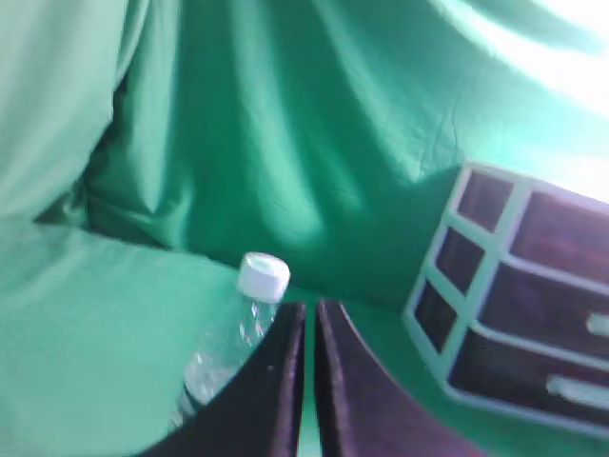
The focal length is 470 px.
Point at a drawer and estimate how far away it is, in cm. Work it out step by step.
Position in the image: (519, 376)
Edge pixels: (526, 408), (542, 355)
Size in the image = √((542 - 526)² + (408 - 355)²) = 55 px
Real size ≈ 7.3 cm
Distance from the camera = focal length · real size / size in the image = 470 · 7.3 / 55 = 62.4 cm
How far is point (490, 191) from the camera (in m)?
0.64
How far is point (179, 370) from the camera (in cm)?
47.2
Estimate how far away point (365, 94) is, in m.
0.72
